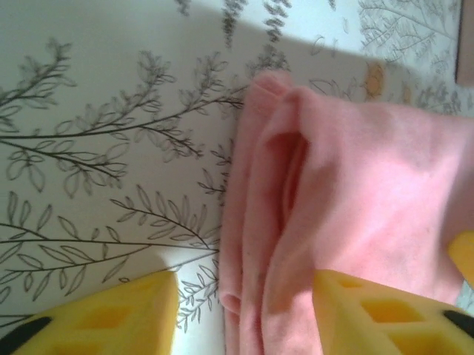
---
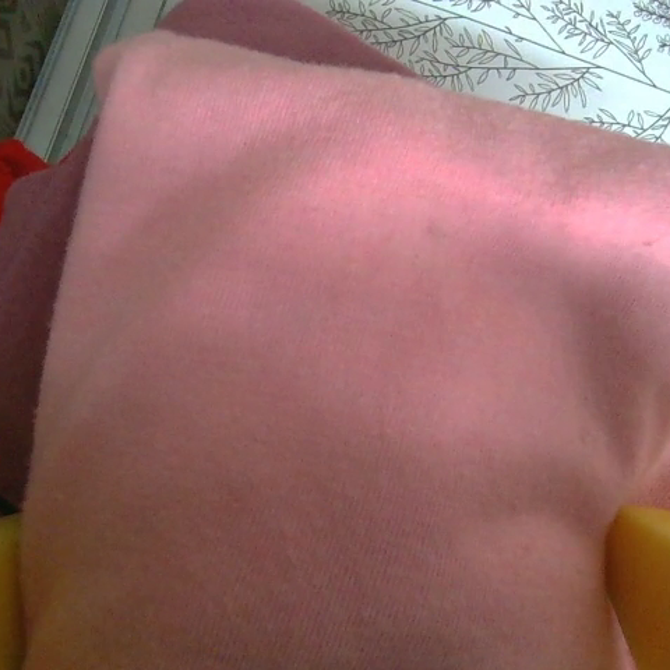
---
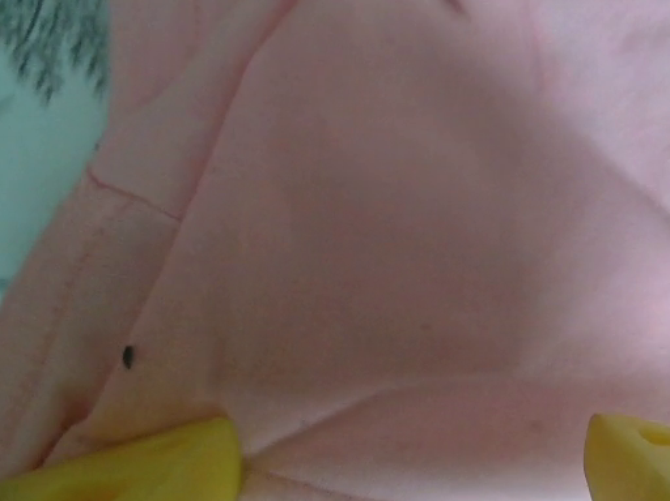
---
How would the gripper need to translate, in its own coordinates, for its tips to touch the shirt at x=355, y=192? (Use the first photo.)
Travel 3.4 cm right, 2.9 cm up and 0.9 cm forward.
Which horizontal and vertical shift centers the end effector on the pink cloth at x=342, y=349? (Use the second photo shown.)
That's 0.2 cm right and 3.4 cm up.
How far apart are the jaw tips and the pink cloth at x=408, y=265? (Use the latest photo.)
That's about 3.4 cm.
